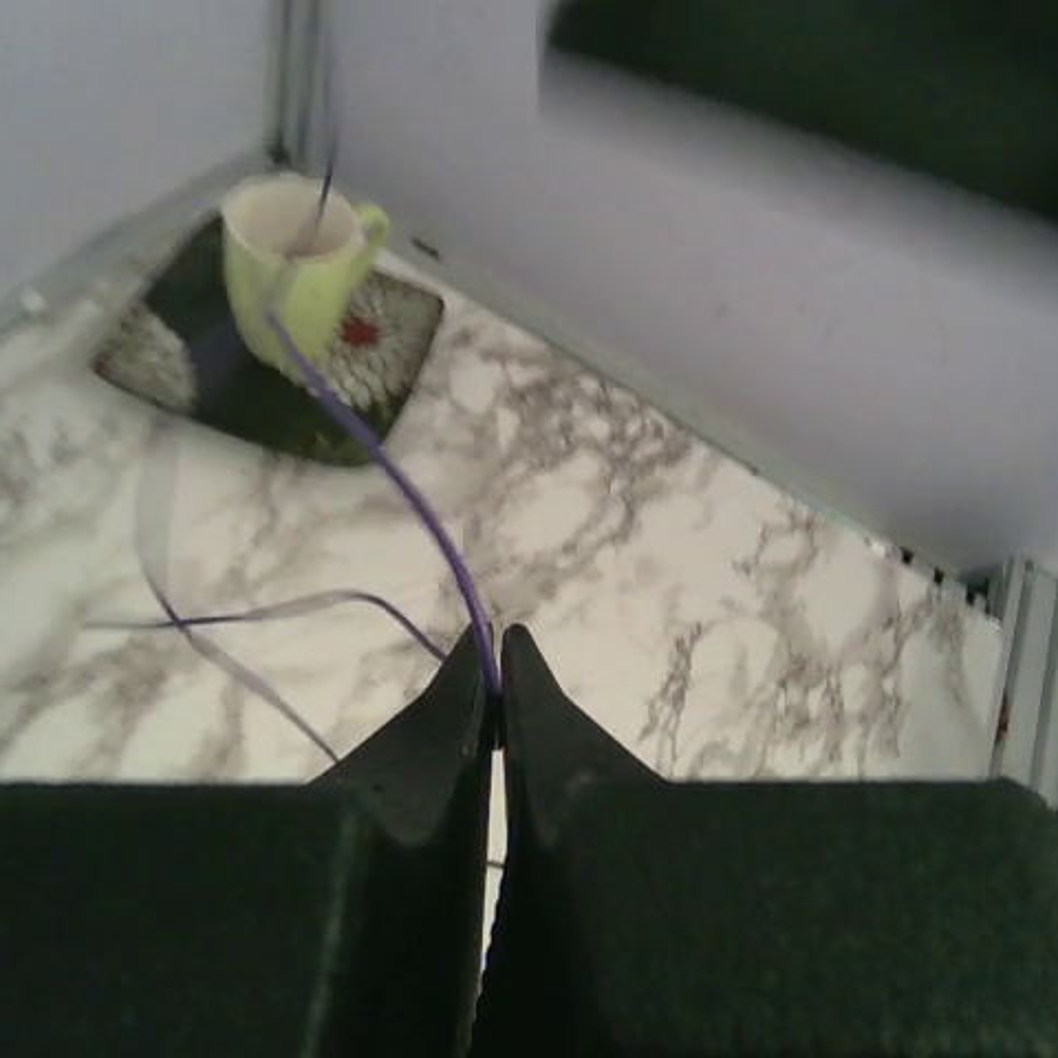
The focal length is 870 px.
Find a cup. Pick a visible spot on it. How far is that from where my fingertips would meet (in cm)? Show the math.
Where the fingertips would meet: pixel (472, 635), depth: about 15.0 cm
Cup: pixel (296, 270), depth: about 51.8 cm
Ahead = object depth - fingertip depth = 51.8 - 15.0 = 36.8 cm
Right of the fingertips: about -12.1 cm
Down from the fingertips: about -17.5 cm
Distance = sqrt(ahead^2 + right^2 + down^2) = sqrt(36.8^2 + (-12.1)^2 + (-17.5)^2) = 42.5 cm
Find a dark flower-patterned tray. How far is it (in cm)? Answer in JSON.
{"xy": [173, 351], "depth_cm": 58.6}
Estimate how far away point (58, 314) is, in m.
0.59
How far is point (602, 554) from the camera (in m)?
0.60
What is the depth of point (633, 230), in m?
0.69
